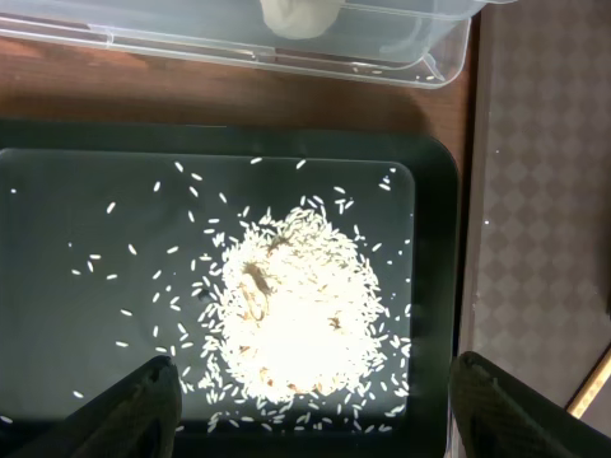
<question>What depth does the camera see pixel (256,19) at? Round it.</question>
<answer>I'd estimate 21 cm.</answer>
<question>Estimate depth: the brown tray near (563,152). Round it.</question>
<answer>The camera is 25 cm from the brown tray near (563,152).</answer>
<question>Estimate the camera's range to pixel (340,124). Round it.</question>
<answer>It's roughly 24 cm from the lens.</answer>
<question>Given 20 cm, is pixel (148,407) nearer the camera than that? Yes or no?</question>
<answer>yes</answer>
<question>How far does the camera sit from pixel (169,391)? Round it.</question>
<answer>I'd estimate 9 cm.</answer>
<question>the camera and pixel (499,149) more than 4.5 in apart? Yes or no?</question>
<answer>yes</answer>
